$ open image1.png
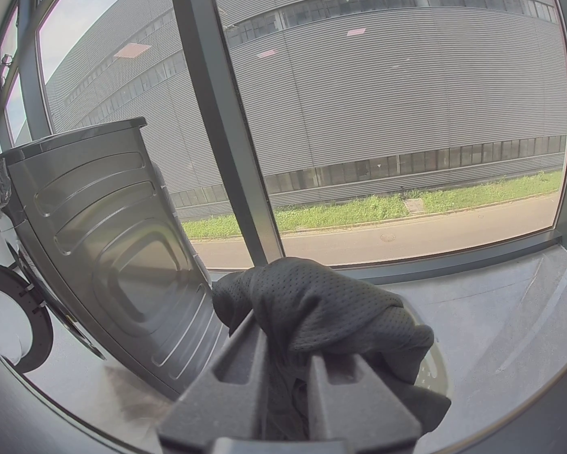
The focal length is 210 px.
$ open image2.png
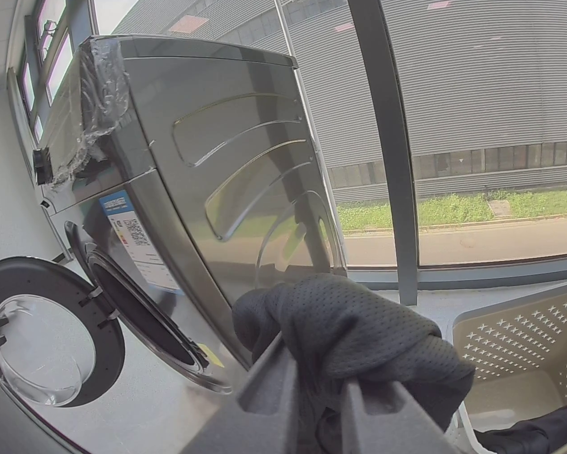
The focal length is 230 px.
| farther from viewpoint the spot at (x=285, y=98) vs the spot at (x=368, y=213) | the spot at (x=368, y=213) |
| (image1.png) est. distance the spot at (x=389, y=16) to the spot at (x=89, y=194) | 96.2 cm |
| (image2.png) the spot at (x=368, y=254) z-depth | 92.1 cm |
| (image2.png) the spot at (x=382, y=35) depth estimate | 40.1 cm |
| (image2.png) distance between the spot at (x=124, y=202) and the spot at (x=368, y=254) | 89.4 cm |
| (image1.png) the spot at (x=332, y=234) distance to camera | 90.1 cm |
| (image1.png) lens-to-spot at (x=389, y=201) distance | 76.7 cm |
